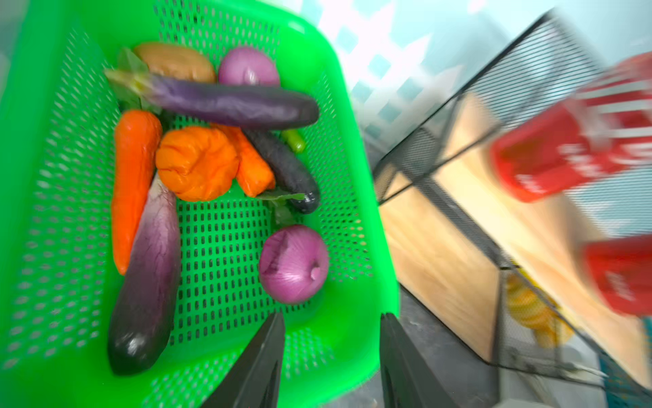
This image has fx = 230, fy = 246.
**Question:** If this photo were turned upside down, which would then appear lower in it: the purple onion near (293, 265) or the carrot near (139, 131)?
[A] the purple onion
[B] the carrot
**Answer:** B

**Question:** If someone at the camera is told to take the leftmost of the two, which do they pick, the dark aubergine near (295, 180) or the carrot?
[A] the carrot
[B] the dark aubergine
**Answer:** A

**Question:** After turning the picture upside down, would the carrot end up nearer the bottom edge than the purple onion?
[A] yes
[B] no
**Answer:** A

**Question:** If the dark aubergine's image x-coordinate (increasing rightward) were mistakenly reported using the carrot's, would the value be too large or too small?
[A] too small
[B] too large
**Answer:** A

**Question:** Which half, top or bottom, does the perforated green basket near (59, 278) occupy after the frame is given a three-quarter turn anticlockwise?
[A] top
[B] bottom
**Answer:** A

